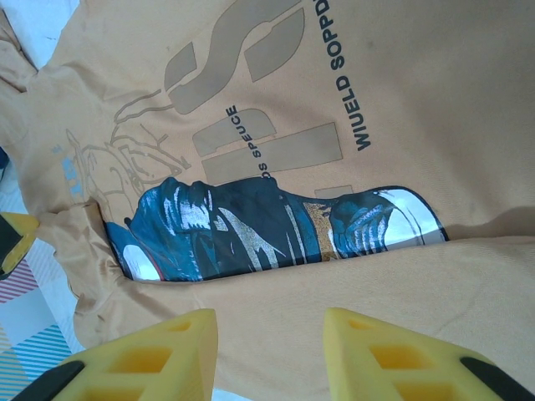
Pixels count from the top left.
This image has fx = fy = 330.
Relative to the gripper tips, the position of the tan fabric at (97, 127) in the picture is higher.
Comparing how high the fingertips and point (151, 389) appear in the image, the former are higher.
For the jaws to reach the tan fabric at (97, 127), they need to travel 5.8 inches to the left, 0.2 inches up and 8.4 inches forward.
